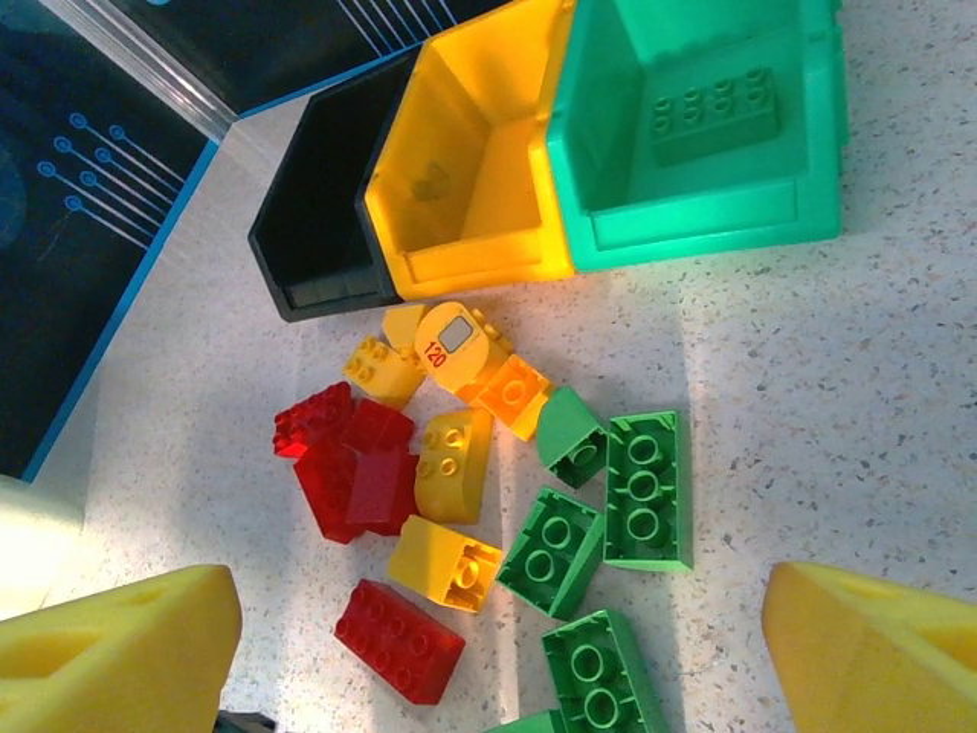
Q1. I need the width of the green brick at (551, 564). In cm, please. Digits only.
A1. 3.5

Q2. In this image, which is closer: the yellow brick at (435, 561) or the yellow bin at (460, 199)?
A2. yellow brick

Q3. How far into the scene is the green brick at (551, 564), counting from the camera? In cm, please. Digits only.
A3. 25.5

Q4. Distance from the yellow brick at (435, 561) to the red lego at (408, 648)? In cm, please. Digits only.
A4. 4.2

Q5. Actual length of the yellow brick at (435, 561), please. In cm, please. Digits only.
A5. 4.9

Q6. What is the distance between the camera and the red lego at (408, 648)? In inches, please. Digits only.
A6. 10.8

